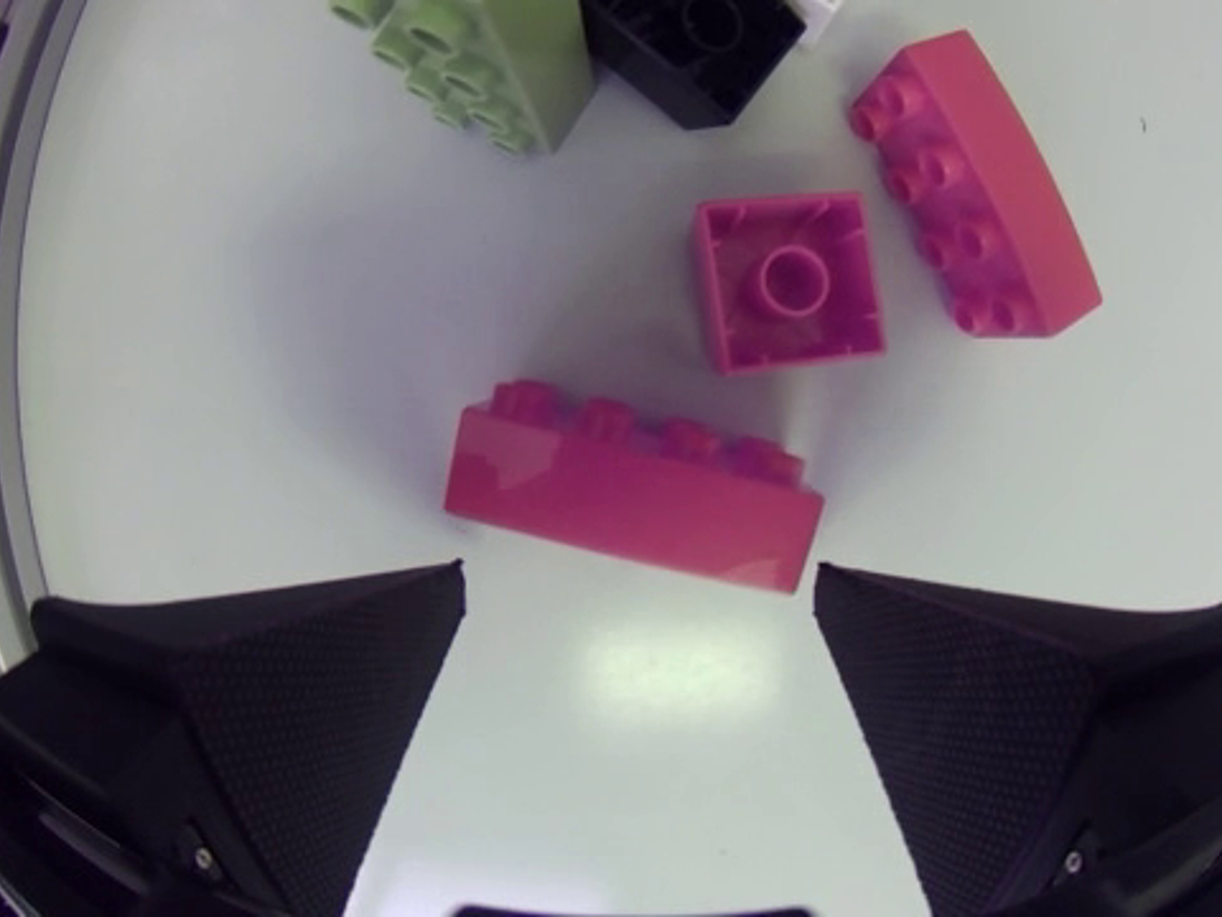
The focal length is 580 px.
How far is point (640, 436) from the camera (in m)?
0.106
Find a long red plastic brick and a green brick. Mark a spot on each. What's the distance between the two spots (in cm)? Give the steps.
Long red plastic brick: at (673, 497), depth ≈ 9.7 cm
Green brick: at (492, 54), depth ≈ 6.9 cm
Offset in the image plane ≈ 7.1 cm
Depth offset = 9.7 - 6.9 = 2.8 cm
Total distance = √(offset in the image plane² + depth offset²) = √(7.1² + 2.8²) = 7.6 cm
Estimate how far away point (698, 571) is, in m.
0.099
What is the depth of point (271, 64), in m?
0.110
